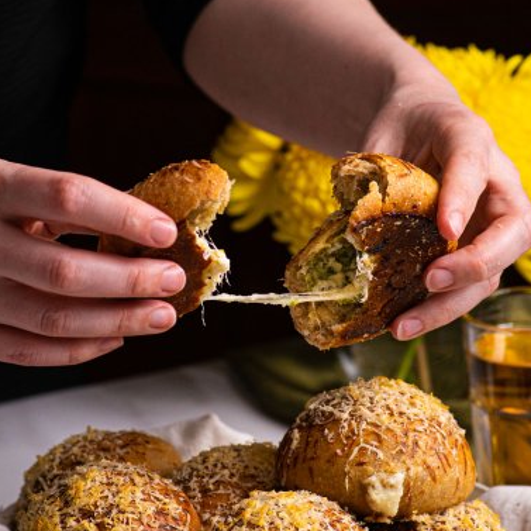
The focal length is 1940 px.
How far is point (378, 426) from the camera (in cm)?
88.1
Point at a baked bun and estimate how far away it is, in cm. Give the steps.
Pixel: (378, 451)
Endpoints: (283, 438), (473, 464)
Size in pixels = sqrt((473 - 283)^2 + (464 - 438)^2) = 192 px
Actual size: about 8.7 cm
Depth = focal length * actual size / size in pixels = 1940 * 8.7 / 192 = 87.9 cm
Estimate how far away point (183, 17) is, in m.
1.214
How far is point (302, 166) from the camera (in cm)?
114.4
